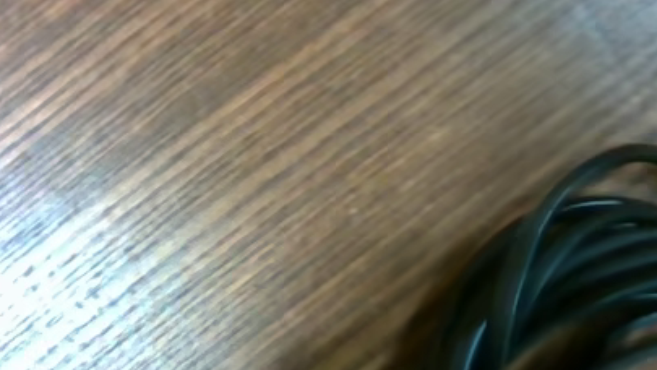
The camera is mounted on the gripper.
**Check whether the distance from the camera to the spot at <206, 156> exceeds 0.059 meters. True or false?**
true

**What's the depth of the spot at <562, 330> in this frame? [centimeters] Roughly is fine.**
9

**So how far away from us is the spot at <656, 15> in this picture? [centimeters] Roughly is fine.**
10

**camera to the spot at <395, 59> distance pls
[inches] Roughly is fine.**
4

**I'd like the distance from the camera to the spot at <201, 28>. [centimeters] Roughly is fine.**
10

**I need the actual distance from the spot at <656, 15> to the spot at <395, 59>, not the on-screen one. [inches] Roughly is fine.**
2

